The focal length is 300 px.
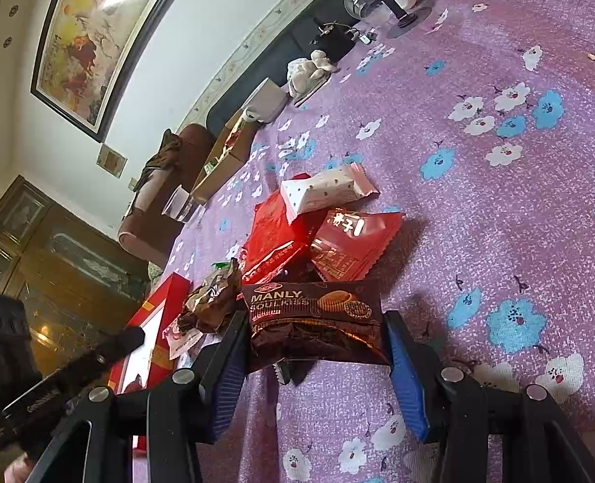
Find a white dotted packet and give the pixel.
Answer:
[327, 191]

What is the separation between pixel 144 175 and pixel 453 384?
185.4 cm

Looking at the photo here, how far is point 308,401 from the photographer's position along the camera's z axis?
5.88 inches

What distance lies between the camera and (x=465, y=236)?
0.127 metres

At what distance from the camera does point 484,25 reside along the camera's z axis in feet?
0.580

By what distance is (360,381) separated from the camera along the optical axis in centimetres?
13.2

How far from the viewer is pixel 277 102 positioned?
21.78 inches

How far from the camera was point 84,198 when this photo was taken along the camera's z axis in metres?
2.746

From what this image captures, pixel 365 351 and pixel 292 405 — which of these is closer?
pixel 365 351

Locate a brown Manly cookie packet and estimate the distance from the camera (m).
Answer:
(315, 319), 0.110 m

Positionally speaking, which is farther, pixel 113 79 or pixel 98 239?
pixel 98 239

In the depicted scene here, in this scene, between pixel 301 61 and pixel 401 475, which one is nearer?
pixel 401 475

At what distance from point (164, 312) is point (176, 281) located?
60 millimetres

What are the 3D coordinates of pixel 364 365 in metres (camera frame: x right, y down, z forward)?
(0.032, 0.061, 0.136)

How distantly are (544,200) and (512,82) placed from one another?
10.0 cm

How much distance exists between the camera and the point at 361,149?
0.246 metres

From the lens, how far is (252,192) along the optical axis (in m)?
0.405

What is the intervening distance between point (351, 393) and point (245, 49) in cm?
189.2

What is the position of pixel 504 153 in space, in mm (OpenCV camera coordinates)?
(108, -47, 127)
